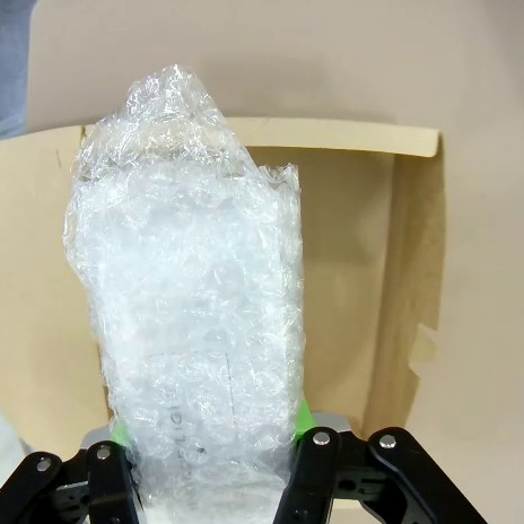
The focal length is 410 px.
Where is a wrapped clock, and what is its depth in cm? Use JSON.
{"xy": [191, 284], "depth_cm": 9.0}
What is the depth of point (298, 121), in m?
0.177
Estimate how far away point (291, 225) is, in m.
0.089
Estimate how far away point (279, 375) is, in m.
0.097
